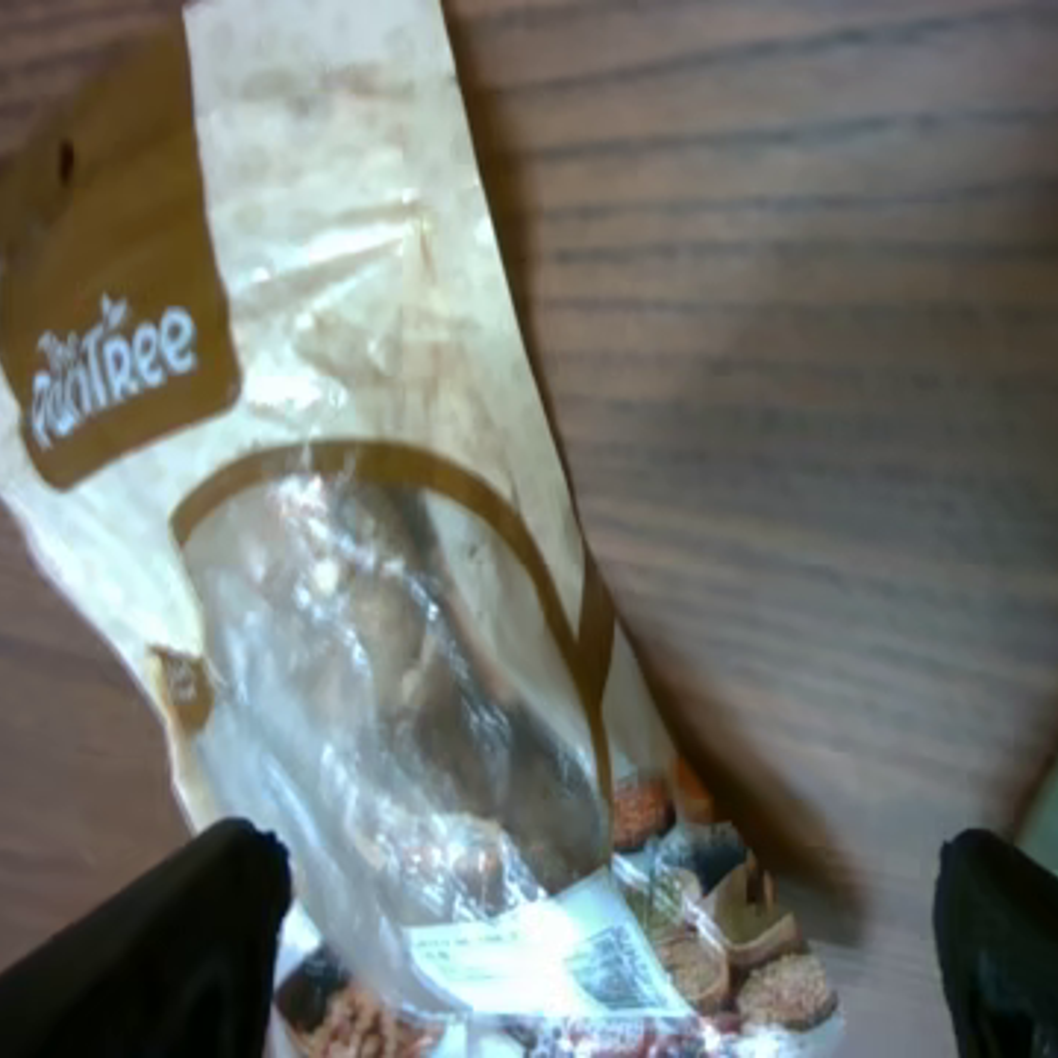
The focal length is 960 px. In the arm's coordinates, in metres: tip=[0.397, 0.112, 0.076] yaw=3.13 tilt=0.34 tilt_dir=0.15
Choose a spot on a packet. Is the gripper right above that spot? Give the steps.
Packet: at (204, 310)
Where the gripper would land: (788, 520)
Offset right in the picture: about -0.095 m
Offset up in the picture: about 0.033 m
Picture right, in the arm's axes = (cos(yaw), sin(yaw)) = (cos(3.13), sin(3.13)) = (-1.000, 0.012)
Picture up, in the arm's axes = (-sin(yaw), cos(yaw)) = (-0.012, -1.000)
Move = offset right * picture right + offset up * picture up = -0.095 * (-1.000, 0.012) + 0.033 * (-0.012, -1.000) = (0.095, -0.034) m
New position = tip + move = (0.397, 0.112) + (0.095, -0.034) = (0.492, 0.078) m
Distance to move = sqrt(0.095^2 + (-0.034)^2) = 0.101 m
Lined up (within 0.02 m)? 0.101 >= 0.02, so no
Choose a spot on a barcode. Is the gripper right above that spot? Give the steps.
Barcode: at (609, 968)
Where the gripper would land: (788, 520)
Offset right in the picture: about -0.020 m
Offset up in the picture: about -0.079 m
Picture right, in the arm's axes = (cos(yaw), sin(yaw)) = (cos(3.13), sin(3.13)) = (-1.000, 0.012)
Picture up, in the arm's axes = (-sin(yaw), cos(yaw)) = (-0.012, -1.000)
Move = offset right * picture right + offset up * picture up = -0.020 * (-1.000, 0.012) + (-0.079) * (-0.012, -1.000) = (0.021, 0.079) m
New position = tip + move = (0.397, 0.112) + (0.021, 0.079) = (0.418, 0.191) m
Distance to move = sqrt(0.021^2 + 0.079^2) = 0.082 m
Lined up (within 0.02 m)? 0.082 >= 0.02, so no
